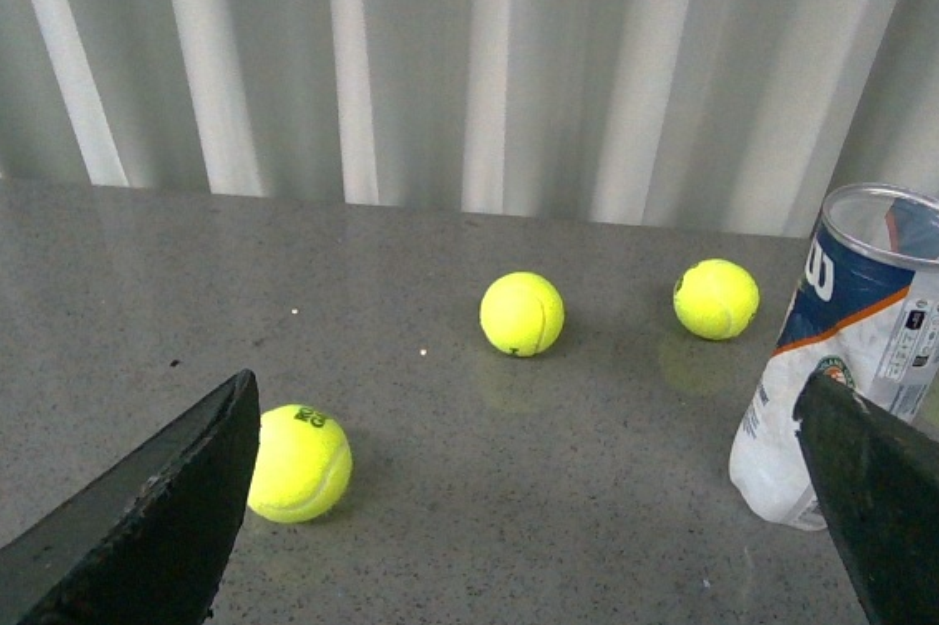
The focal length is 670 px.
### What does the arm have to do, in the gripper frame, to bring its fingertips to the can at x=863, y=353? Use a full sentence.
The gripper should go 186 millimeters right, 130 millimeters down and 177 millimeters forward.

